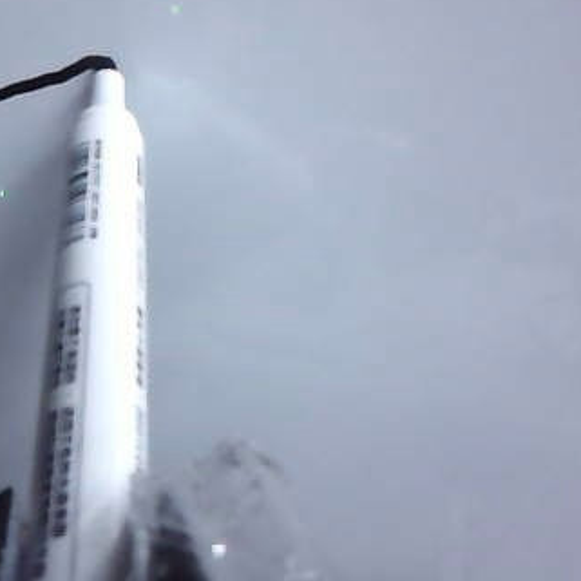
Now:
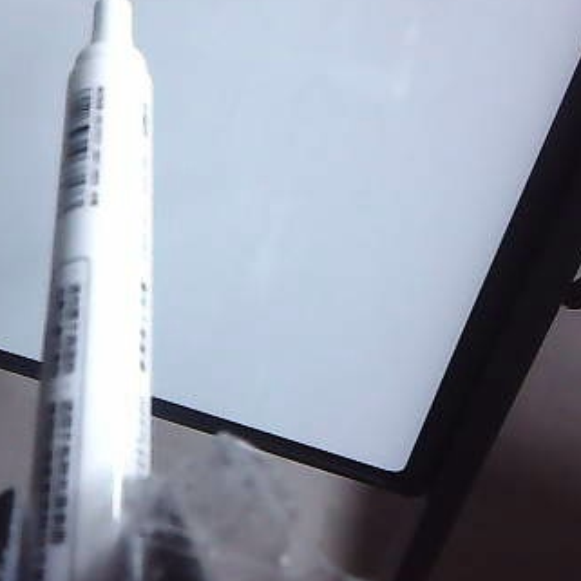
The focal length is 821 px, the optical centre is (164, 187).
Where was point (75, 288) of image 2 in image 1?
moved
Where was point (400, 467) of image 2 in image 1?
out of view
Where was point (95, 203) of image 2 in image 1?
moved
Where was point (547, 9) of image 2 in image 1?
out of view
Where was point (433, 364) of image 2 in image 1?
out of view
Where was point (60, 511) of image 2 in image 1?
on the gripper
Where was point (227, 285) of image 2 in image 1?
out of view
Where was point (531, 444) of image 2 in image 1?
out of view
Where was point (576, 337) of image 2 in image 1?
out of view
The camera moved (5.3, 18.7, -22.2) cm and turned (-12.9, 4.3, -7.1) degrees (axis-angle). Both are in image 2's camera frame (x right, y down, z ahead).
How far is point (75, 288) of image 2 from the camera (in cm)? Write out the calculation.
Same point in image 1: it moved, so can't triangulate
Depth ~ 10.7 cm
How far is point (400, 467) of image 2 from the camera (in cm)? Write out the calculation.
Same point in image 1: out of view, so can't triangulate
Depth ~ 53.8 cm
